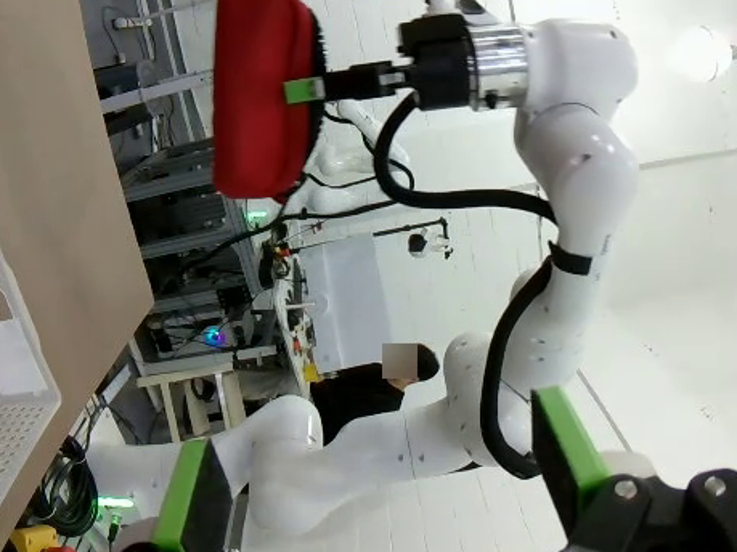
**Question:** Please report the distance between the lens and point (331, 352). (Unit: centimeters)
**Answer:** roughly 267.8 cm

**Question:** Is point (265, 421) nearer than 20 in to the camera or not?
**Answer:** no

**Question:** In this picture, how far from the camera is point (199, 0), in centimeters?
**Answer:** roughly 324.0 cm

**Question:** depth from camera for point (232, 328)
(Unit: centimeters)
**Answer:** roughly 282.2 cm

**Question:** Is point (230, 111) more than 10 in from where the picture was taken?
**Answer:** yes

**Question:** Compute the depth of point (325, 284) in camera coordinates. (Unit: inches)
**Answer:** roughly 103.4 in

